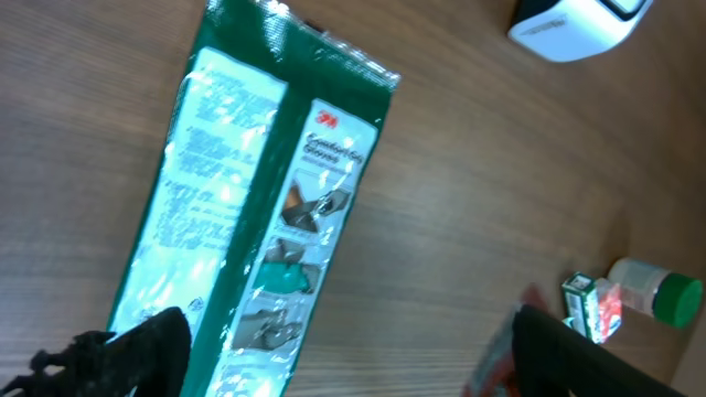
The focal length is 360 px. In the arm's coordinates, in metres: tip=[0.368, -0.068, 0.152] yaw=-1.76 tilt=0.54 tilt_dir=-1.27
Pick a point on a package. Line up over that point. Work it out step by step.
Package: at (285, 93)
Going straight down, the gripper lands at: (240, 206)
Gap right in the picture ≈ 0.030 m
Gap up in the picture ≈ 0.070 m
Picture right, in the arm's axes = (cos(yaw), sin(yaw)) = (cos(-1.76), sin(-1.76)) = (-0.188, -0.982)
Picture up, in the arm's axes = (-sin(yaw), cos(yaw)) = (0.982, -0.188)
Move = gap right * picture right + gap up * picture up = 0.030 * (-0.188, -0.982) + 0.070 * (0.982, -0.188) = (0.063, -0.043) m
New position = tip + move = (0.368, -0.068) + (0.063, -0.043) = (0.431, -0.111) m
Distance to move = sqrt(0.063^2 + (-0.043)^2) = 0.076 m
Lined up before the move (within 0.02 m)? 0.076 >= 0.02, so no
